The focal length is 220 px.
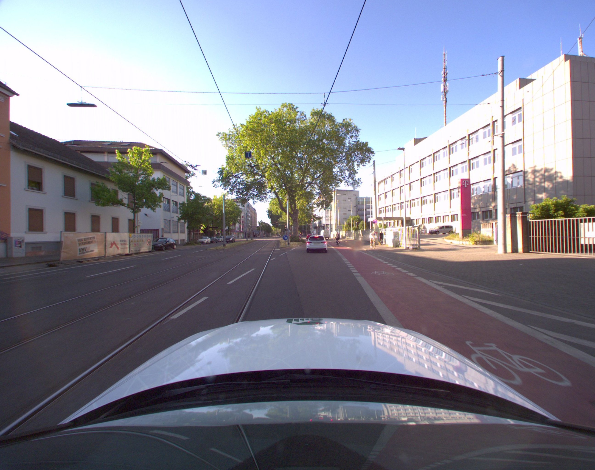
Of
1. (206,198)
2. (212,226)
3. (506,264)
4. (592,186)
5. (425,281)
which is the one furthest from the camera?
(212,226)

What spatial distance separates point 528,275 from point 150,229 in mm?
42781

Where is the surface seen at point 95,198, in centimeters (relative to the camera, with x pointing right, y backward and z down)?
(-1850, -1999, -309)

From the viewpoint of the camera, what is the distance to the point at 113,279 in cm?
825

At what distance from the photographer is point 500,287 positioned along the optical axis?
614 centimetres

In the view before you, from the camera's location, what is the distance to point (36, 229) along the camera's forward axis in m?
17.3

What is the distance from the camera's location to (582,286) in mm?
5842

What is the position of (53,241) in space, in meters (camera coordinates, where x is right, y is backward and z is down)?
(-20.85, -18.67, 0.66)

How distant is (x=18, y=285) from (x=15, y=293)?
1.90 metres

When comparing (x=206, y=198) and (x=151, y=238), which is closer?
(x=151, y=238)

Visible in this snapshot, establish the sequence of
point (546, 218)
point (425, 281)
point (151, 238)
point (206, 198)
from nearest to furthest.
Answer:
point (425, 281)
point (546, 218)
point (151, 238)
point (206, 198)

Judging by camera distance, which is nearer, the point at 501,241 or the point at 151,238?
the point at 501,241

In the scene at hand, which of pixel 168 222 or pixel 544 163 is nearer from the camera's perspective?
pixel 544 163

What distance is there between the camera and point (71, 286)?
23.2ft

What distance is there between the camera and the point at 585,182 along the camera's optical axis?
2739 centimetres

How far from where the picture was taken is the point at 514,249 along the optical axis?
13.6 metres

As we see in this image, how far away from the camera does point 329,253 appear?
676 inches

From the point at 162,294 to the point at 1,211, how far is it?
761 inches

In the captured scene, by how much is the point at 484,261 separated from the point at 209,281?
12.4 m

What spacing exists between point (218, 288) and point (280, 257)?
8.29 m

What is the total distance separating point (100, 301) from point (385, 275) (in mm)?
8365

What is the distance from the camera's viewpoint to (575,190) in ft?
89.4

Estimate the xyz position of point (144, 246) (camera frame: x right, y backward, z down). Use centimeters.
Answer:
(-1542, -2192, 125)
